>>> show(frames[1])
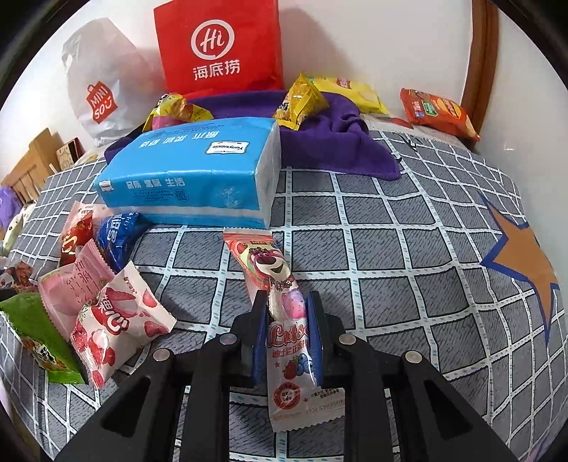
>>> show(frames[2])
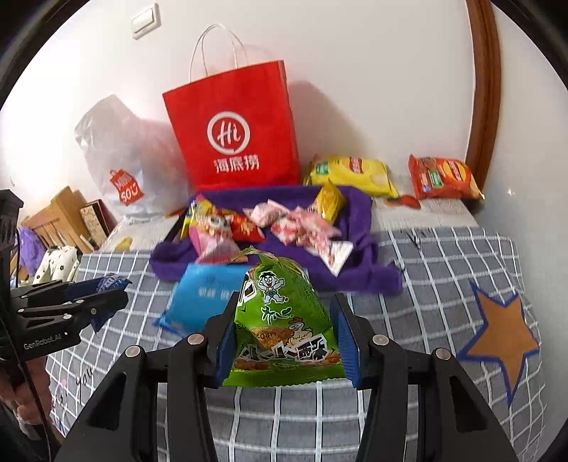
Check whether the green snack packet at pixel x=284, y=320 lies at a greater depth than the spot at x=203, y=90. No.
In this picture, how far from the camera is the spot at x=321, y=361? 3.9 in.
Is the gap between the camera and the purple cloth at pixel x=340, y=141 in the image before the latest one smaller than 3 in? No.
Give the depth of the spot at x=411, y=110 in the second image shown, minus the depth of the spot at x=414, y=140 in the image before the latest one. 4.8 in.
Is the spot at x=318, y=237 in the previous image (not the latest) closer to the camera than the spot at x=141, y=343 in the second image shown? Yes.
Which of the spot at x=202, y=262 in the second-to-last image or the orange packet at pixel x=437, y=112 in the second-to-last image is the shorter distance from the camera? The spot at x=202, y=262 in the second-to-last image.
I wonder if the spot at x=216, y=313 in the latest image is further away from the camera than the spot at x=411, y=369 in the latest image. Yes.
